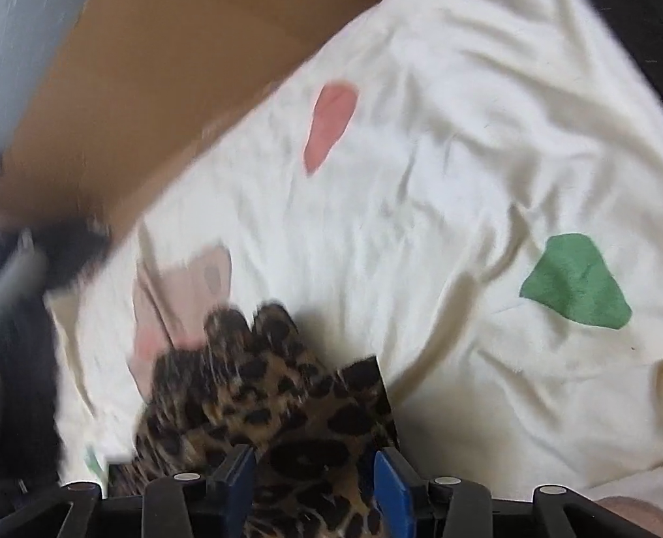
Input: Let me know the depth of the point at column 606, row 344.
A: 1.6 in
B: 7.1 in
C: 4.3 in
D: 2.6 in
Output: B
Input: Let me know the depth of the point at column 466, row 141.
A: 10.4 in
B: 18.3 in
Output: A
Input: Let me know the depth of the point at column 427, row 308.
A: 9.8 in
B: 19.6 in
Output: A
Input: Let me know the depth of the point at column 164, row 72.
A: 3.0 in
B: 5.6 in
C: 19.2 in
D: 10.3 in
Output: C
